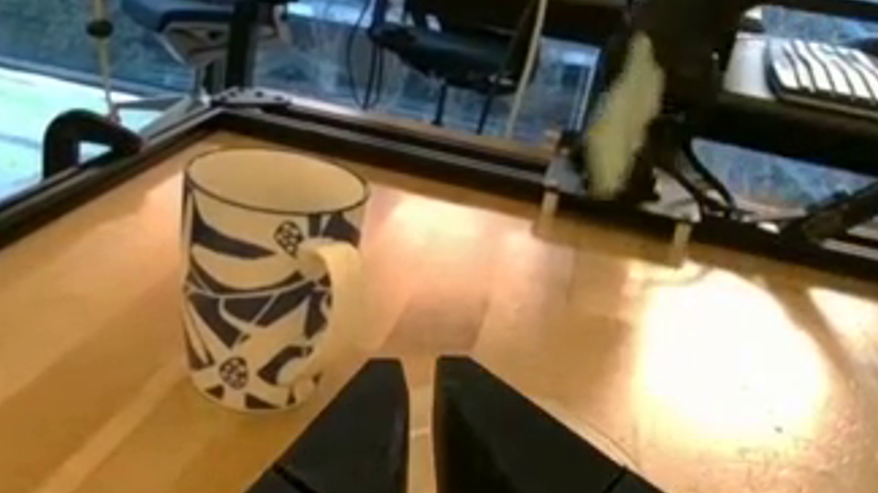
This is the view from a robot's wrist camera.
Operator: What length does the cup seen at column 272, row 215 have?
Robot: 13 cm
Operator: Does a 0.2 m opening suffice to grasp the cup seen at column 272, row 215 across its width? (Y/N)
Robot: Y
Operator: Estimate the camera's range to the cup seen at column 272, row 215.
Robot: 36 cm
